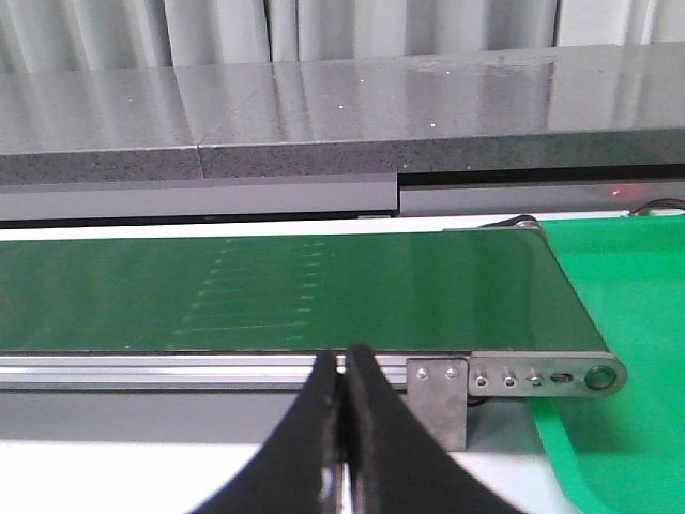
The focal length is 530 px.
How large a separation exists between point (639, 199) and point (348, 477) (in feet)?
1.977

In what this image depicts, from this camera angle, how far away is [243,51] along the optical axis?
110.2cm

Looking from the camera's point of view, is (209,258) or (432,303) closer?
(432,303)

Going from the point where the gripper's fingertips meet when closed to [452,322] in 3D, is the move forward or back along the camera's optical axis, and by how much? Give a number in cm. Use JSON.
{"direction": "forward", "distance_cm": 19.7}

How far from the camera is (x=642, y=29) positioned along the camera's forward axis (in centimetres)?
107.2

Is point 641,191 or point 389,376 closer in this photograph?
point 389,376

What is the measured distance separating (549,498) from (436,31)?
100.4cm

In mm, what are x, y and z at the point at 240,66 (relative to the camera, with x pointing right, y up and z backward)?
(-198, 356, -1062)

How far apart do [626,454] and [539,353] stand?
86 millimetres

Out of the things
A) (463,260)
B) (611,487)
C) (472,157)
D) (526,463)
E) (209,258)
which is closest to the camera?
(611,487)

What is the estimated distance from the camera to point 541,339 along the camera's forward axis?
0.293 metres

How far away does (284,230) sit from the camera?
600 millimetres

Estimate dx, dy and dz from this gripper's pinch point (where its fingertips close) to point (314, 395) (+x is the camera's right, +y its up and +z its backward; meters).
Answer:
(-0.007, 0.006, 0.026)

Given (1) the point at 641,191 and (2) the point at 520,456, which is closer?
(2) the point at 520,456

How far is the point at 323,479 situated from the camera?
68 mm

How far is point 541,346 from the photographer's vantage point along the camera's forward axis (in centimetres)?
28.8

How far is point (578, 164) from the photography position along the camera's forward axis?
56.5 cm

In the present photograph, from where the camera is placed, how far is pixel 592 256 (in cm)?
50.0

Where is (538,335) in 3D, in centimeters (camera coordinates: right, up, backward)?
(11.2, -5.1, -29.6)

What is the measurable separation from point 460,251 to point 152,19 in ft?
3.174

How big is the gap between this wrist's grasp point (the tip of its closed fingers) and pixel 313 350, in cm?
18.6

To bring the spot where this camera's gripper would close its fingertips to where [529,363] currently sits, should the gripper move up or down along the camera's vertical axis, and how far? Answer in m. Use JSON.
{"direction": "down", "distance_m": 0.031}

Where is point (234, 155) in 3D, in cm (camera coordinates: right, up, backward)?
(-11.5, 9.8, -58.1)

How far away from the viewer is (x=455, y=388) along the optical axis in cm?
29.3

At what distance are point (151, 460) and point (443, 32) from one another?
3.353 feet

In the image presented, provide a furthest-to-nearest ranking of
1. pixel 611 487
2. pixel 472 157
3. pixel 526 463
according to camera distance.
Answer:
pixel 472 157 > pixel 526 463 > pixel 611 487

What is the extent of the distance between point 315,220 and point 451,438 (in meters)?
0.366
